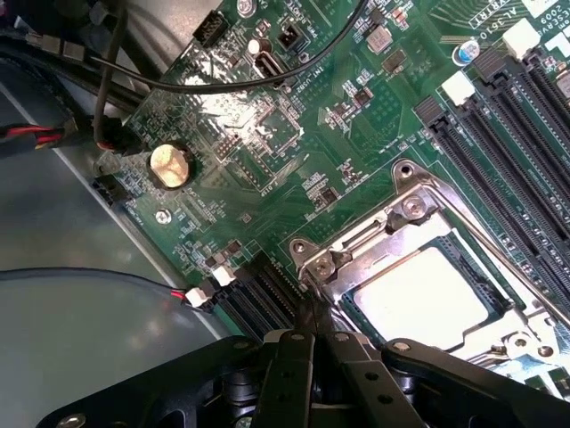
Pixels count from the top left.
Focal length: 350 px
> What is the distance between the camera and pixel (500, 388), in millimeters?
82 millimeters
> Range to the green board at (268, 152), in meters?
0.151 meters
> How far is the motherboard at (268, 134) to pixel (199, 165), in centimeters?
3.7 centimeters
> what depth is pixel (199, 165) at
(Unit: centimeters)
16.2 centimeters
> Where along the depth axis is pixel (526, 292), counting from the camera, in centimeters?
13.7 centimeters
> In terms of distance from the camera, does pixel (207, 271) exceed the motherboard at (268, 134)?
yes
